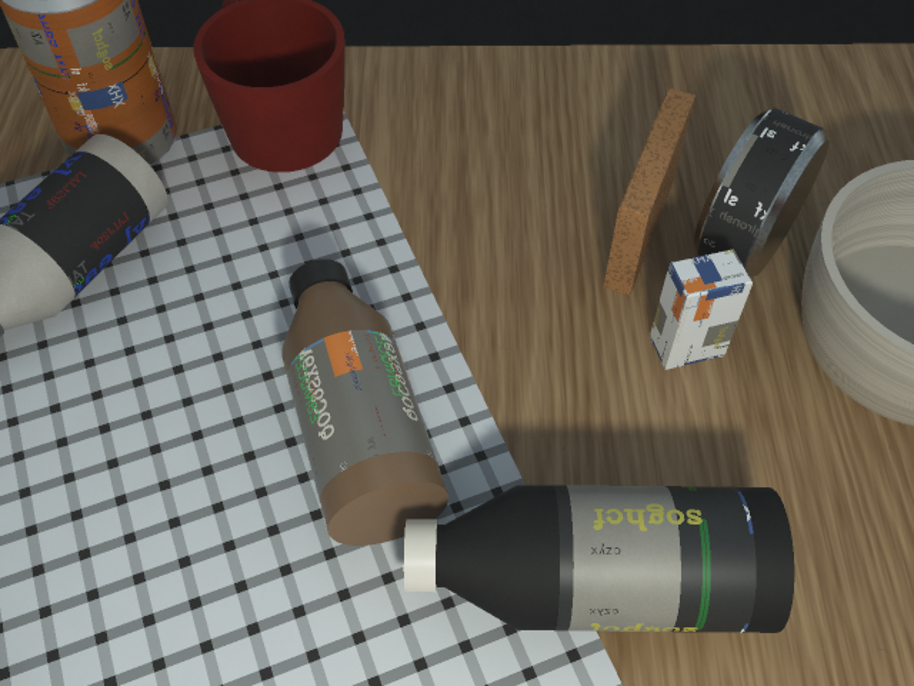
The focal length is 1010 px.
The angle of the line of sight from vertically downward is 35 degrees.
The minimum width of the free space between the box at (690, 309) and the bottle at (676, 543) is 0.084m.
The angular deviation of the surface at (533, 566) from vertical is 60 degrees.
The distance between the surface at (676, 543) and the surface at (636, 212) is 0.171m.
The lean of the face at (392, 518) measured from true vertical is 0 degrees.
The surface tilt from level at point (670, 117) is 0 degrees.
